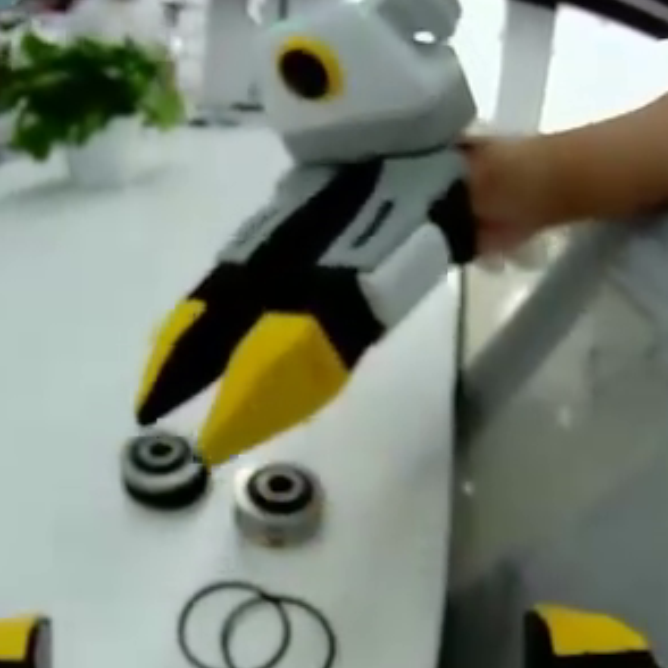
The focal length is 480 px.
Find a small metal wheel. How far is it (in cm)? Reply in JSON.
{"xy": [162, 471], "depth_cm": 21.7}
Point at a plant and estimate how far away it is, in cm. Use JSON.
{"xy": [71, 87], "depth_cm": 61.3}
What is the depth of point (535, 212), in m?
0.196
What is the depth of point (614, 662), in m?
0.068
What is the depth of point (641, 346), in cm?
19.6
